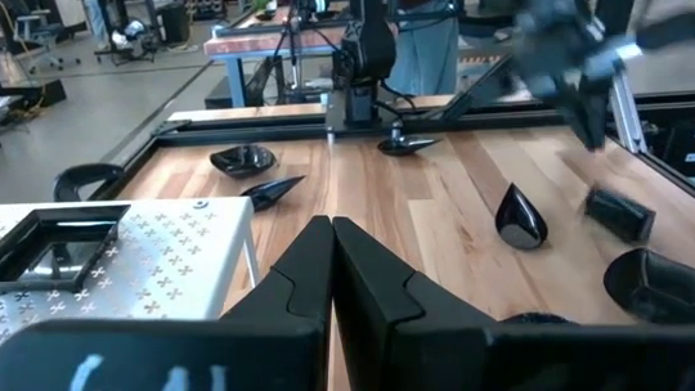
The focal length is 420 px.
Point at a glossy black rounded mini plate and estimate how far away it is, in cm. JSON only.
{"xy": [246, 161], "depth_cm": 65.3}
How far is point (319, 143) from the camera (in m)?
0.729
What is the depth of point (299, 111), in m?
0.875
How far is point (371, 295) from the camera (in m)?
0.069
